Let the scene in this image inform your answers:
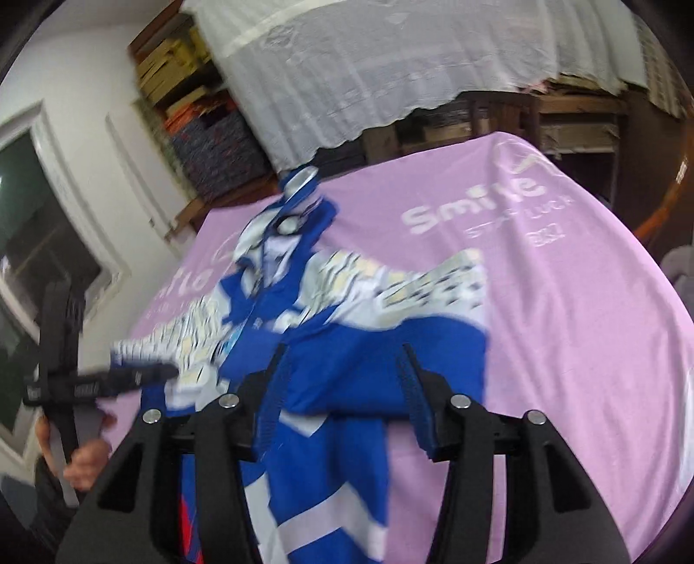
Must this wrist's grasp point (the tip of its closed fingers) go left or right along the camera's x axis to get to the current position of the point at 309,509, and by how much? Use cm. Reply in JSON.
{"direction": "left", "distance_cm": 2.4}

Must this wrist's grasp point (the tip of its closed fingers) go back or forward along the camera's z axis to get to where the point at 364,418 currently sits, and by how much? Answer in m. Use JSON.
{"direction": "forward", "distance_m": 0.045}

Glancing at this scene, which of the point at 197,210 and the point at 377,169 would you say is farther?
the point at 197,210

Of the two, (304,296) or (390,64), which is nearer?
(304,296)

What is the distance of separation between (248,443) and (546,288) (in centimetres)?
25.8

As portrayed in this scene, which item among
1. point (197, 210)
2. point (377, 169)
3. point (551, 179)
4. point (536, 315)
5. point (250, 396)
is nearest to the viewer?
point (250, 396)

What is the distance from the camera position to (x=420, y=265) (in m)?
0.287

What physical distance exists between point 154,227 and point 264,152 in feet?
2.418

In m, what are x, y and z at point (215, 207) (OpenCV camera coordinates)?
(-0.726, -0.439, 1.339)

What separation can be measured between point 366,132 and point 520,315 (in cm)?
111.4

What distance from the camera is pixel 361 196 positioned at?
1.582 ft

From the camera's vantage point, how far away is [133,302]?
101.8cm

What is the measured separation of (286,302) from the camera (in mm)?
312

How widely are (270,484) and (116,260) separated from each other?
1372mm

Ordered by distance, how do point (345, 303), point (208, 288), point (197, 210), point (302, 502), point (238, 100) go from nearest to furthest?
point (302, 502)
point (345, 303)
point (208, 288)
point (238, 100)
point (197, 210)

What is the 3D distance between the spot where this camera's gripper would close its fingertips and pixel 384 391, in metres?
0.063

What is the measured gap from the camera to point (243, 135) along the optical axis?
117.1cm

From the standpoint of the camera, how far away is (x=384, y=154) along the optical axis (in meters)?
1.130

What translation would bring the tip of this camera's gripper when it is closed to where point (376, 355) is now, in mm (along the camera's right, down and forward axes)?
(24, 17, 69)

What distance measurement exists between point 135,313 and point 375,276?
4.273ft

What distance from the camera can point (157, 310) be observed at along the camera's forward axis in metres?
0.448

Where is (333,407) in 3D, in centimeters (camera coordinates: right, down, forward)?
(-0.8, 9.1, 18.3)

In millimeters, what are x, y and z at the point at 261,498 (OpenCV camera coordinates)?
(-64, 165, 150)

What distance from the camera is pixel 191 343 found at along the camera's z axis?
32.8 cm

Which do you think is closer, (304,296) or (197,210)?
(304,296)

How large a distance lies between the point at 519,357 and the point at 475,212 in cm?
22.4

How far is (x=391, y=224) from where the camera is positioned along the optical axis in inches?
14.66
